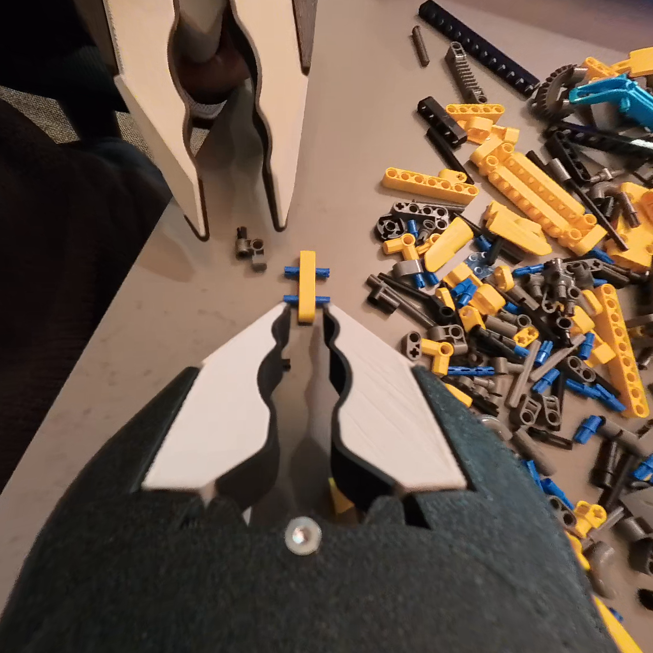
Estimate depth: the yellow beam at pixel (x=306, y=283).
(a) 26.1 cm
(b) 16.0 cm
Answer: (b) 16.0 cm
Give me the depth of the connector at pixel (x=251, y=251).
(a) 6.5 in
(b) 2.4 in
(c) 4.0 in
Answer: (a) 6.5 in
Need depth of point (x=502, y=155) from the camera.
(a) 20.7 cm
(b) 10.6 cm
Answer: (a) 20.7 cm
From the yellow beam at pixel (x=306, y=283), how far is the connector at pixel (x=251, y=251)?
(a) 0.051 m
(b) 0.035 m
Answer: (b) 0.035 m
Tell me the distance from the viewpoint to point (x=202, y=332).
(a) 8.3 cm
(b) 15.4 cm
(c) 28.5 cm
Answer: (b) 15.4 cm
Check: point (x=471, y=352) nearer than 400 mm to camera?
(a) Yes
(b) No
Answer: (a) Yes
